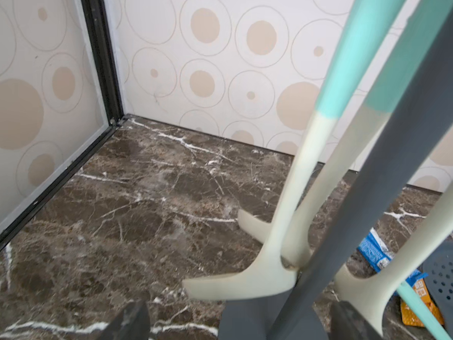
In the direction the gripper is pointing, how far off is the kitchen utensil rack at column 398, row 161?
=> 0.031 m
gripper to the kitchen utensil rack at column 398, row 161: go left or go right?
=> right
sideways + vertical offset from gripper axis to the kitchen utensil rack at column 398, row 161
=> 0.065 m right and 0.043 m up
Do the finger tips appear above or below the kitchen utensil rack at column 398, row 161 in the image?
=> below
